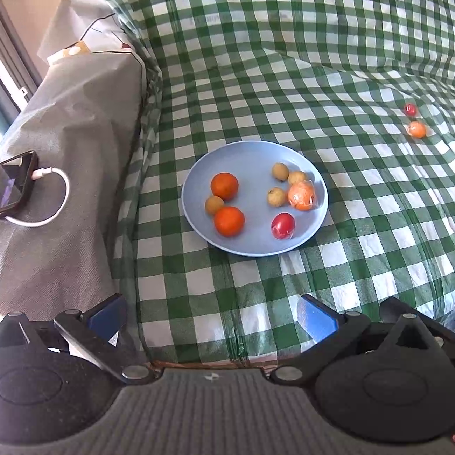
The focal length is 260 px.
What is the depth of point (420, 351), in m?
0.055
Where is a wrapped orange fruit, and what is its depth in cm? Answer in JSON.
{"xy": [301, 195], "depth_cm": 32.0}
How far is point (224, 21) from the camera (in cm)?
46.9
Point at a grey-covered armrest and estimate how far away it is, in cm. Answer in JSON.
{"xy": [57, 147], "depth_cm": 26.0}
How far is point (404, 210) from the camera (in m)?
0.321
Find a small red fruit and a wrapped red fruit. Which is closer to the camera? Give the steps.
Small red fruit: at (410, 109), depth ≈ 41.3 cm
Wrapped red fruit: at (282, 225), depth ≈ 30.7 cm
Comparison: 30.7 < 41.3
Closer: wrapped red fruit
